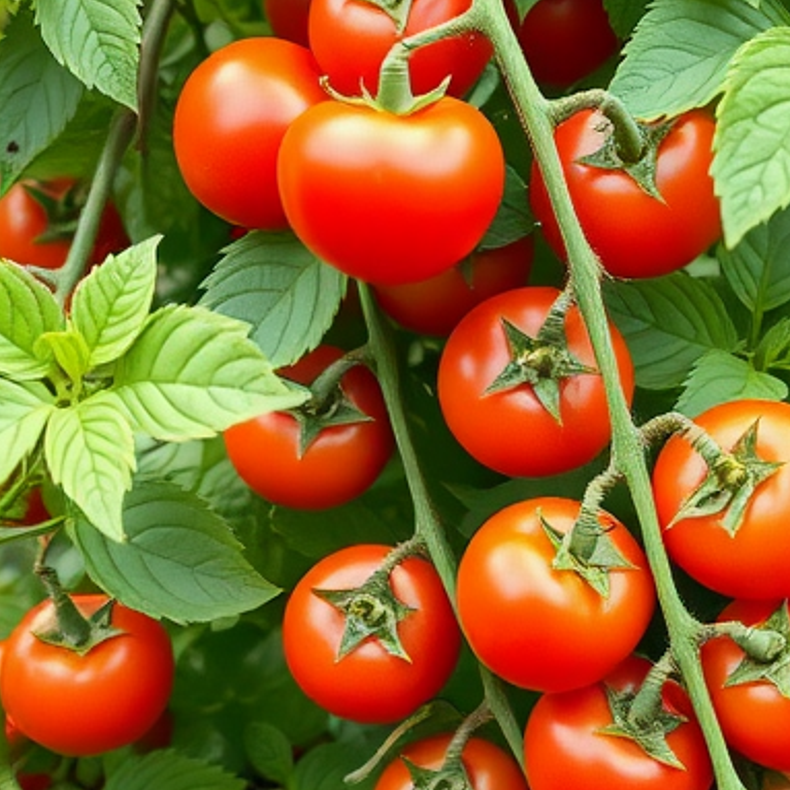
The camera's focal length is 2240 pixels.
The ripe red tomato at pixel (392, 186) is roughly 4.5 centimeters across.
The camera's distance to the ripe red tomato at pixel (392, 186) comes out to 44.3 centimeters.
